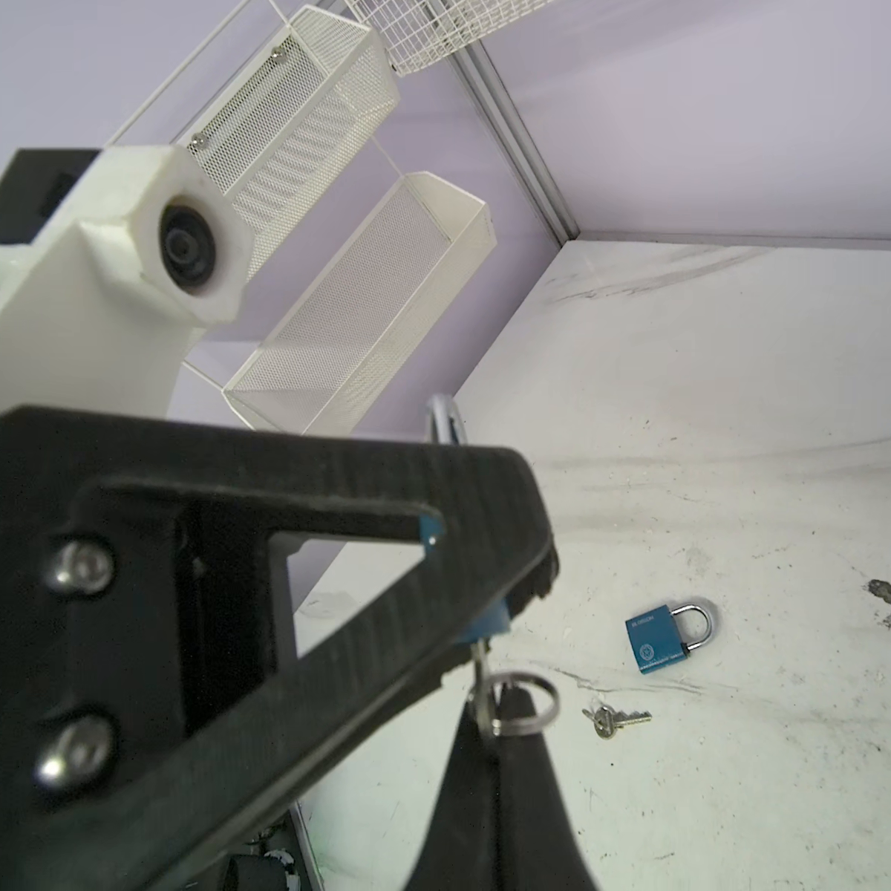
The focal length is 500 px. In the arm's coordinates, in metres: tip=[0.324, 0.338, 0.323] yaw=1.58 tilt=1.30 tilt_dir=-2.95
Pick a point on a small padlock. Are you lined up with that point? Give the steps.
Small padlock: at (657, 641)
Going straight down, the gripper lands at: (793, 870)
Error right in the picture: about -0.040 m
Error up in the picture: about 0.123 m
Picture right, in the arm's axes = (cos(yaw), sin(yaw)) = (cos(1.58), sin(1.58)) = (-0.009, 1.000)
Picture up, in the arm's axes = (-sin(yaw), cos(yaw)) = (-1.000, -0.009)
Move = error right * picture right + error up * picture up = -0.040 * (-0.009, 1.000) + 0.123 * (-1.000, -0.009) = (-0.123, -0.041) m
Target = tip + move = (0.324, 0.338) + (-0.123, -0.041) = (0.201, 0.297) m
Length of the move = sqrt((-0.123)^2 + (-0.041)^2) = 0.130 m
Lined up (within 0.02 m)? 0.130 >= 0.02, so no
